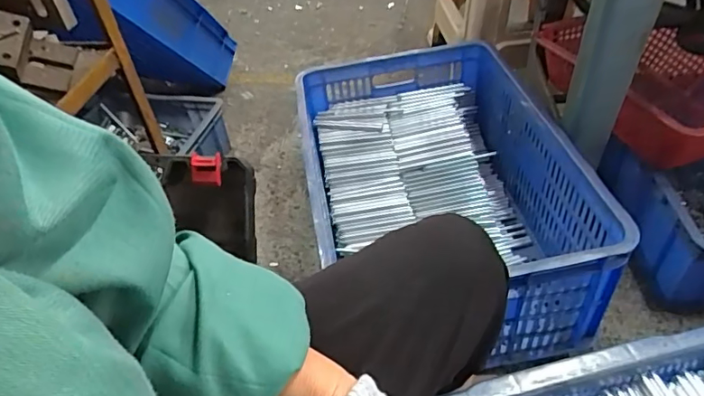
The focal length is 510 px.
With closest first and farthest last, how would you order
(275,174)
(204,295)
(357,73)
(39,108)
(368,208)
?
(39,108)
(204,295)
(368,208)
(357,73)
(275,174)

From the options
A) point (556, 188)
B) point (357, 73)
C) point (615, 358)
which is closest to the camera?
point (615, 358)

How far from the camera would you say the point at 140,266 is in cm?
25.4

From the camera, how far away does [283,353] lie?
0.299 m

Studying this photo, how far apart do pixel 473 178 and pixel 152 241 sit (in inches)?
33.08

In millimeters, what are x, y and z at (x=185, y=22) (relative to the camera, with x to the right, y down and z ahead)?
(-422, -445, 1305)

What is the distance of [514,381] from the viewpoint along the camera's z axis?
42.4 cm

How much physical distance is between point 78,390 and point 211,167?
0.655 metres

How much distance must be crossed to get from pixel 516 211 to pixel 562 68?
351mm

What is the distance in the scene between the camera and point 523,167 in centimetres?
103.4

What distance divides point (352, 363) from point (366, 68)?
887mm

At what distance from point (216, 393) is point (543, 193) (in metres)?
0.788

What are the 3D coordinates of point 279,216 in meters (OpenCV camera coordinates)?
(-0.161, 0.041, 1.138)

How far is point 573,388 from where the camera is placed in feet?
1.409

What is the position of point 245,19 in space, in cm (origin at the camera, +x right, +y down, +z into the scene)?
(-40.3, -67.8, 195.8)

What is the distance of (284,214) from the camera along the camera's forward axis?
1.139 metres

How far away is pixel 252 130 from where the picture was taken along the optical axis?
137.2 centimetres

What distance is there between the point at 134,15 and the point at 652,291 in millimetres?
1174

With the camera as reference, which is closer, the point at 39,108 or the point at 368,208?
the point at 39,108

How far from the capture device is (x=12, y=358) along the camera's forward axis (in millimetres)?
149

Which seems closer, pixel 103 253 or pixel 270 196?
pixel 103 253

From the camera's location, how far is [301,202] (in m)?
1.151

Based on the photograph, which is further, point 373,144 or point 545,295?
point 373,144
